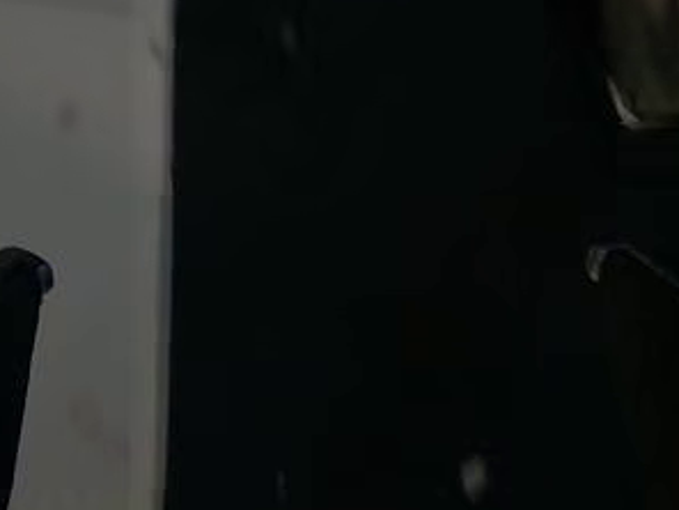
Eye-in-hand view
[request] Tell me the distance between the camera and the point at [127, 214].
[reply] 25.4 inches or so.
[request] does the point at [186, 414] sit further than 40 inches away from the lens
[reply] No
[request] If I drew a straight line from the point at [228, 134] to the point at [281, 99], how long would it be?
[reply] That's roughly 1.8 inches.
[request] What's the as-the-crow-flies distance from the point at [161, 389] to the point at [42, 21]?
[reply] I'd say 10.8 inches.
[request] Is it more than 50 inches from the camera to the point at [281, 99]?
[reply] No
